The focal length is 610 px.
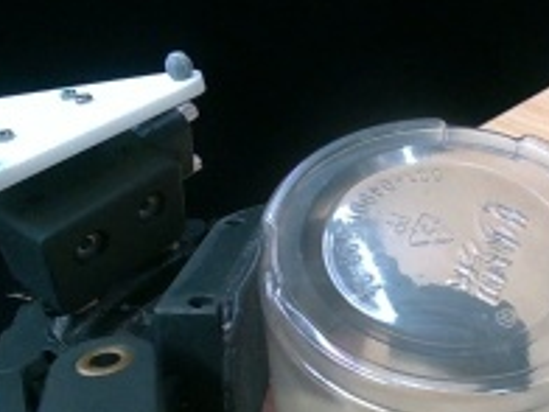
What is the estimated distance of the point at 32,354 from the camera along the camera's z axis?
165 mm

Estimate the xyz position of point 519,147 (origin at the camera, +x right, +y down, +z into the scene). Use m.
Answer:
(0.039, -0.010, 0.094)

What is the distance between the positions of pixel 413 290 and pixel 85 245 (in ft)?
0.326

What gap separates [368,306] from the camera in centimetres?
7.7

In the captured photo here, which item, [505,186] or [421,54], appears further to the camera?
[421,54]

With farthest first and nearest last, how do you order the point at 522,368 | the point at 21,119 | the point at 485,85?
the point at 485,85
the point at 21,119
the point at 522,368

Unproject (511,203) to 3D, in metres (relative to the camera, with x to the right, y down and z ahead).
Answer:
(0.035, 0.000, 0.085)

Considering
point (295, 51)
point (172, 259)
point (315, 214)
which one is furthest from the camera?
point (295, 51)

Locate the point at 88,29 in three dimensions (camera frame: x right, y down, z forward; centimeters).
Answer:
(-26.0, -25.2, 92.8)

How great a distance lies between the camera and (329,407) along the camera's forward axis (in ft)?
0.252

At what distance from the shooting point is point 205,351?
0.241ft

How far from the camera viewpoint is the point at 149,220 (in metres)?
0.167

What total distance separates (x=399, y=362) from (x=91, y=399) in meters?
0.033

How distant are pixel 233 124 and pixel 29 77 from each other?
1.005 ft

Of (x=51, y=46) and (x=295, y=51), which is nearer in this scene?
(x=51, y=46)

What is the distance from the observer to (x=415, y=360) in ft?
0.231

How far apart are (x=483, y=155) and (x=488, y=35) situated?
120.1 cm

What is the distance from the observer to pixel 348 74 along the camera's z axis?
1094mm

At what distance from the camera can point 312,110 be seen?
3.582 feet

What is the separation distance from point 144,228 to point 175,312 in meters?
0.097

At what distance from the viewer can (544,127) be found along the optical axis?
0.521 meters

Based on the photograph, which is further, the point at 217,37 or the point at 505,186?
the point at 217,37

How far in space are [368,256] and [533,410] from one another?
0.029 meters
